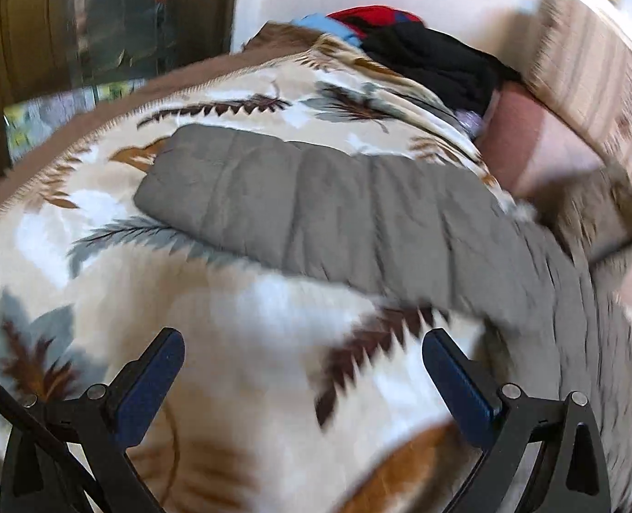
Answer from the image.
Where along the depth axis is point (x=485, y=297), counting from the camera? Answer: ~20.3 cm
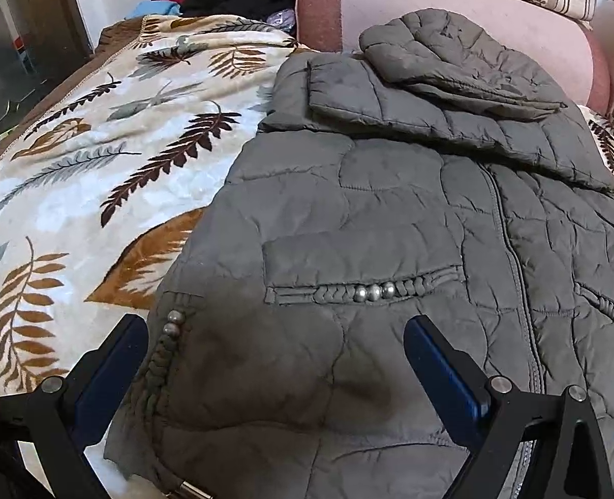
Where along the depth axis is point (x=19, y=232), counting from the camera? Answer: ~25.0 cm
